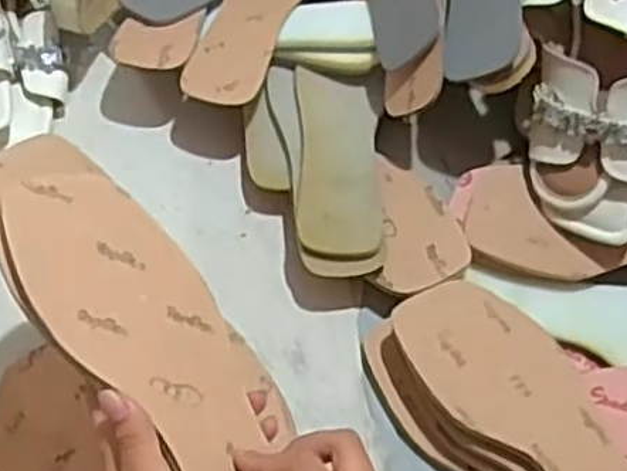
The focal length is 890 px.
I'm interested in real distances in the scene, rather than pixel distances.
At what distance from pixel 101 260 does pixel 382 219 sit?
0.774 ft

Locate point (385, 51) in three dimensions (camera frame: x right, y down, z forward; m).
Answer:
(0.051, -0.131, 0.637)

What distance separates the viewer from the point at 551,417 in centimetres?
54.3

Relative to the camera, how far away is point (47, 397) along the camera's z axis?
0.541m

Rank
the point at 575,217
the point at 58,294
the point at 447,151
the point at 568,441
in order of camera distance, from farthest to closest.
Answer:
the point at 447,151
the point at 575,217
the point at 568,441
the point at 58,294

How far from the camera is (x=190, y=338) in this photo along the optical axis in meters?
0.446

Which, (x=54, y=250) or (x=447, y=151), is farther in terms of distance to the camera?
(x=447, y=151)

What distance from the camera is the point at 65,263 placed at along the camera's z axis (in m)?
0.427

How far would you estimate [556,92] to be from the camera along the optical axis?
23.72 inches

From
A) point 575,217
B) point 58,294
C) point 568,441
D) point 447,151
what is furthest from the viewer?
point 447,151

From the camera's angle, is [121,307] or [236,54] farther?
[236,54]

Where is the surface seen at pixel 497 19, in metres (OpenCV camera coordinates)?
(0.122, -0.144, 0.595)

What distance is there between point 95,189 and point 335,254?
0.636 ft

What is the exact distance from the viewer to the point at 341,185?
2.043ft

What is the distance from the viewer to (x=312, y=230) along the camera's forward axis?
0.600m

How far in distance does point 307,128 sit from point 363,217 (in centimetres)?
8.5

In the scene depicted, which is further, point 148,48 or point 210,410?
point 148,48

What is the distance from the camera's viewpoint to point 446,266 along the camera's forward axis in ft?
2.005

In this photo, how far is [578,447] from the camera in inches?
21.02

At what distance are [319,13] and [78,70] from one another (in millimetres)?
199

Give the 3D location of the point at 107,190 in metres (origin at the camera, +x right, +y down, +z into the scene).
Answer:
(-0.106, -0.023, 0.459)

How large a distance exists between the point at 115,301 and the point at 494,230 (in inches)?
11.74

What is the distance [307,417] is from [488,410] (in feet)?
0.385
